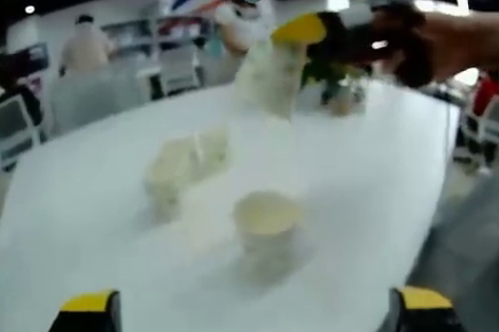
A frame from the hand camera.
> Can you estimate how wide the single cup at pixel (267,227) actually is, in metres? A rough figure will do. Number only.
0.06
> Estimate, in the real 3D scene, the distance from the green plant at pixel (332,85) to the single cup at pixel (267,227). Measure in metres. A rough figure will do. Number only.
0.76
> Which one's further back, the single cup at pixel (267,227) or the green plant at pixel (332,85)?
green plant
